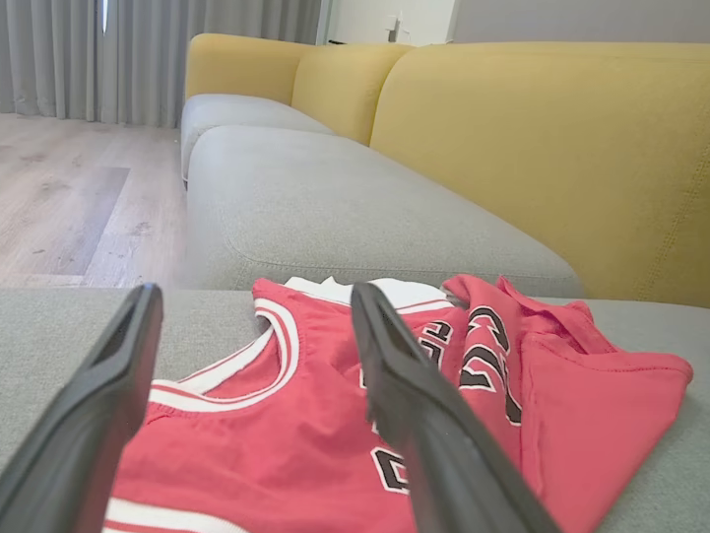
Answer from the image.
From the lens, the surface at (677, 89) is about 29.4 in away.
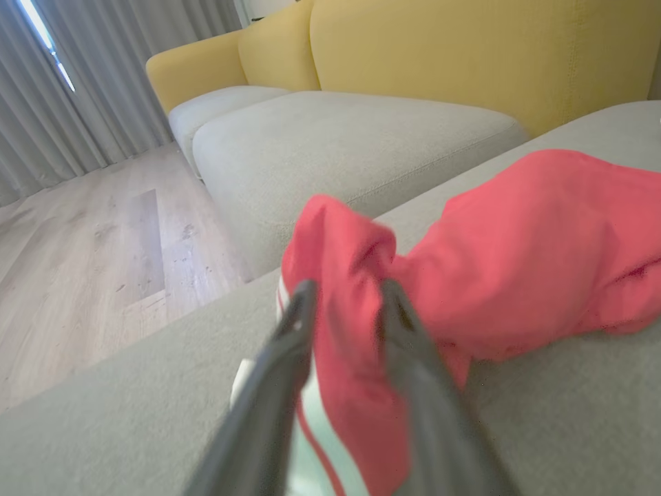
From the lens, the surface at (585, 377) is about 6.2 in away.
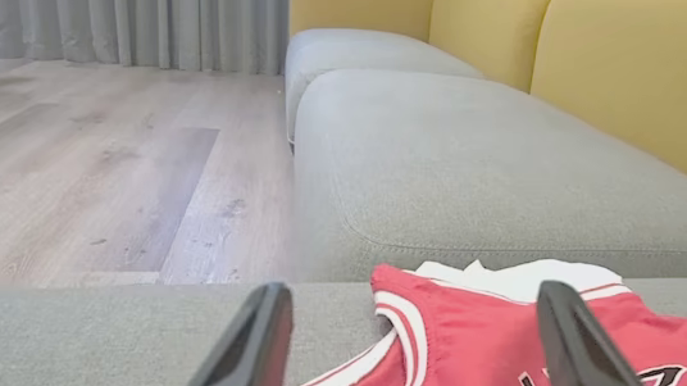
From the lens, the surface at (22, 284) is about 45.8 in away.
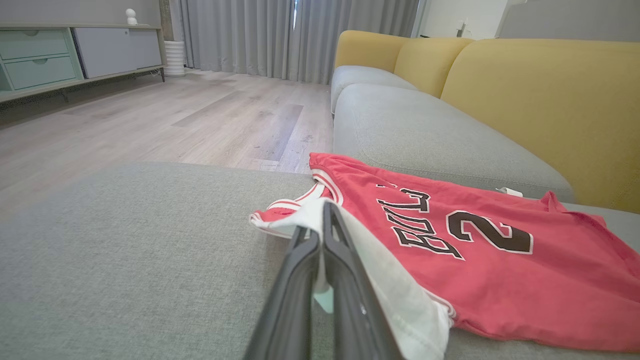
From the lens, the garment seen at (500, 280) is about 8.1 in away.
